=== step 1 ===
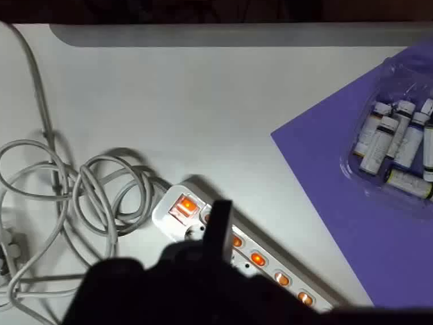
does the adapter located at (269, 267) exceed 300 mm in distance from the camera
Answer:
yes
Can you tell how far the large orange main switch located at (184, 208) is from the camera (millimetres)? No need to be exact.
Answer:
591
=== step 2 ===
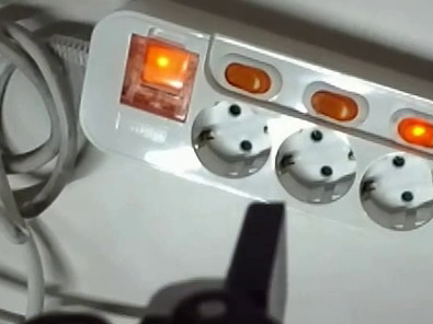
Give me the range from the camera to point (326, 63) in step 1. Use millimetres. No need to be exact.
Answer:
568
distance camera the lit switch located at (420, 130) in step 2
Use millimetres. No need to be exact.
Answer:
361
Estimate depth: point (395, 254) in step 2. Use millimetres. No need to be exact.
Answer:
426
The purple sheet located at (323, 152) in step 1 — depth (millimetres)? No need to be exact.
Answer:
576
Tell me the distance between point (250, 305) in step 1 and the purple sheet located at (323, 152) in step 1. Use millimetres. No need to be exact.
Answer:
511
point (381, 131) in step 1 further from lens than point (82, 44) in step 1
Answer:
no
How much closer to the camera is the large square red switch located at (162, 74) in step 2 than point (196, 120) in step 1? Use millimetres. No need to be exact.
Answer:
237
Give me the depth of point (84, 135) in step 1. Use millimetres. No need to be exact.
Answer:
667
